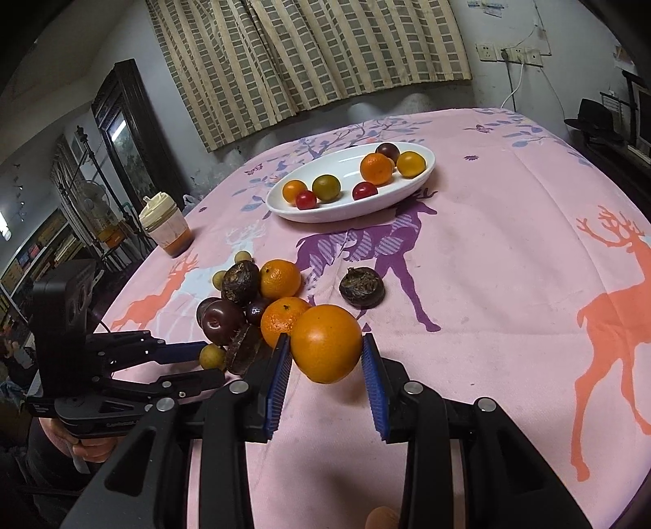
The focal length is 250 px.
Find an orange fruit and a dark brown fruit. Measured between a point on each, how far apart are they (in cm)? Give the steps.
Orange fruit: at (326, 337), depth ≈ 10.9 cm
Dark brown fruit: at (360, 287), depth ≈ 18.9 cm
Offset across the image ≈ 3.2 cm
Depth offset = 18.9 − 10.9 = 8.0 cm
Distance = √(offset across the image² + depth offset²) = √(3.2² + 8.0²) = 8.6 cm
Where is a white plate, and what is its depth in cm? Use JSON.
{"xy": [342, 164], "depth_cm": 42.4}
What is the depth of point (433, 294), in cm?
17.8
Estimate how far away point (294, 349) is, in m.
0.116
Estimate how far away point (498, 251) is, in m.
0.179
